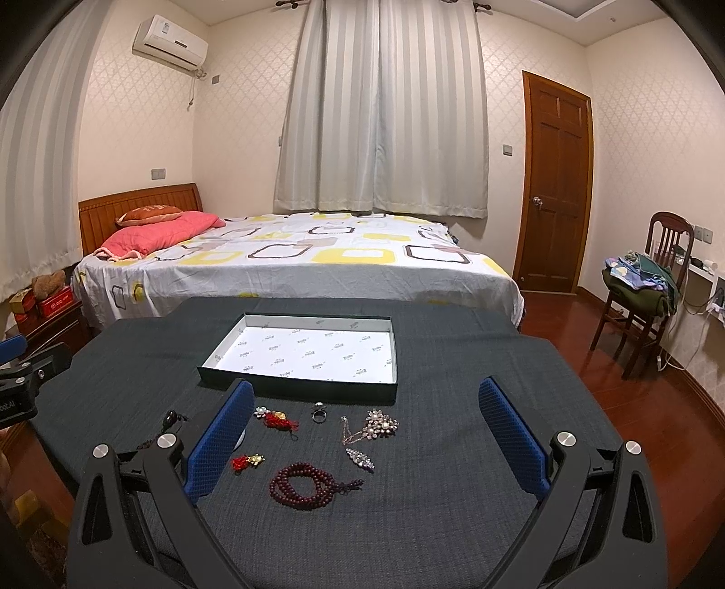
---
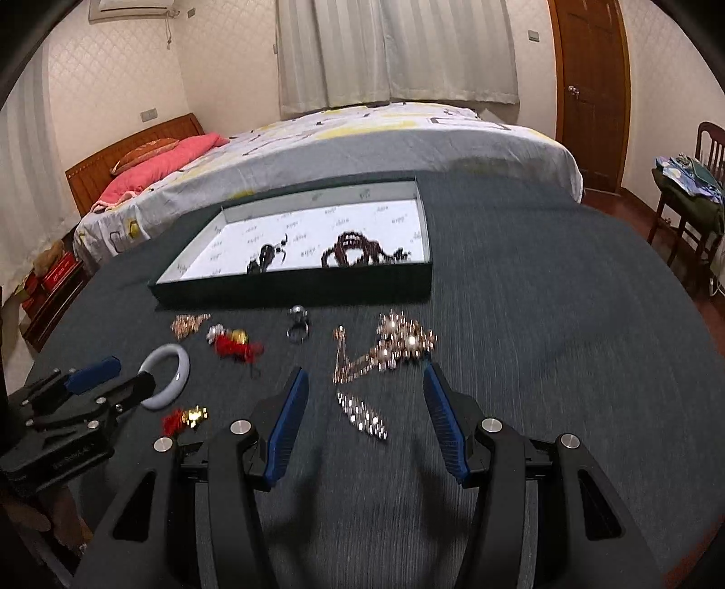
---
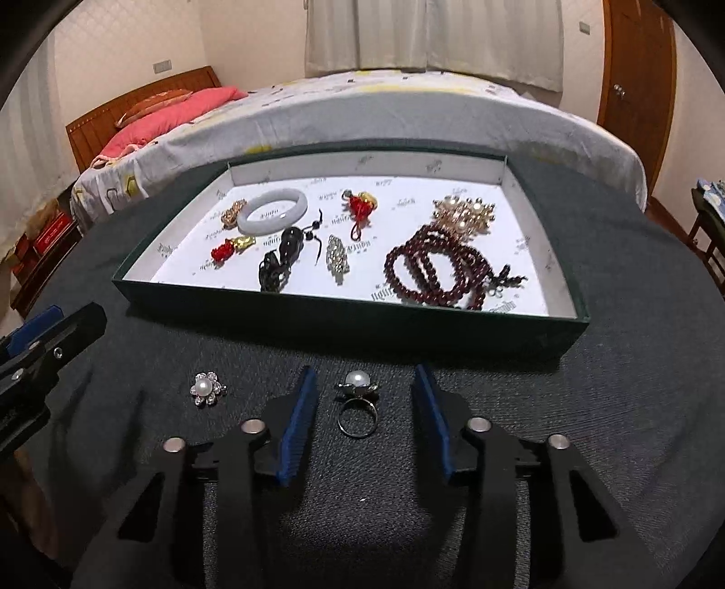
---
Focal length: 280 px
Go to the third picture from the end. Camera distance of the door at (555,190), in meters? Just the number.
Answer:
1.88
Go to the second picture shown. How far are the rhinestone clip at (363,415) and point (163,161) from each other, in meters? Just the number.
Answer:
1.60
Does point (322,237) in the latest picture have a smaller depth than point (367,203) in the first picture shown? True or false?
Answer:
True
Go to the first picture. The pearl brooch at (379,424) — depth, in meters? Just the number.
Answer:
0.34
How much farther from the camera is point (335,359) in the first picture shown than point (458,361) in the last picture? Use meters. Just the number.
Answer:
0.35
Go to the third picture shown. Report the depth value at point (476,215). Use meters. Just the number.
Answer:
0.19
